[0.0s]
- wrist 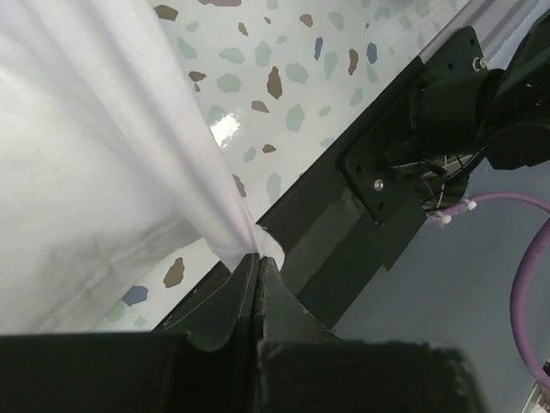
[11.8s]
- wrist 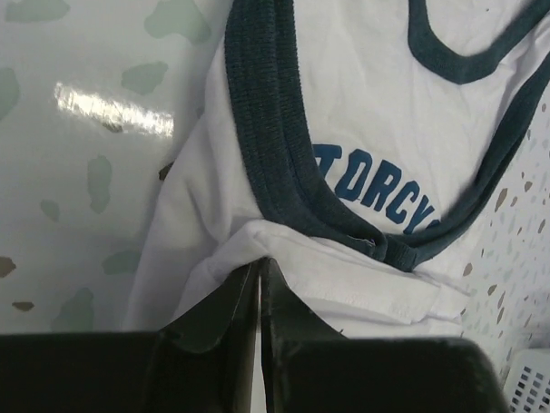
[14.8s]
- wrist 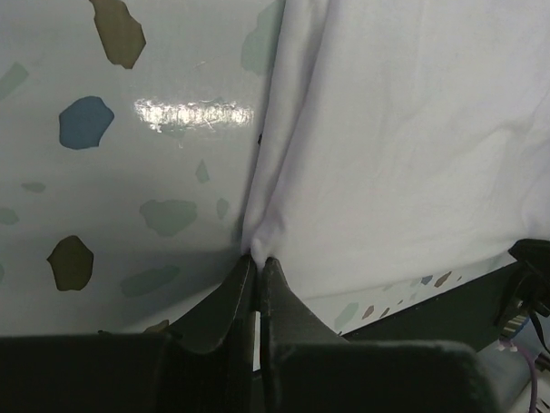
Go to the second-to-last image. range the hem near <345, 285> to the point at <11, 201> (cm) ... 14.0
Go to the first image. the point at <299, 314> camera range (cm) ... 8.7
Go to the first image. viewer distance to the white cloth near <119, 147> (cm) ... 18.6
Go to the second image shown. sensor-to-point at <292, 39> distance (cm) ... 12.4
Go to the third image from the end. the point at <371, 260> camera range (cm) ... 30.0
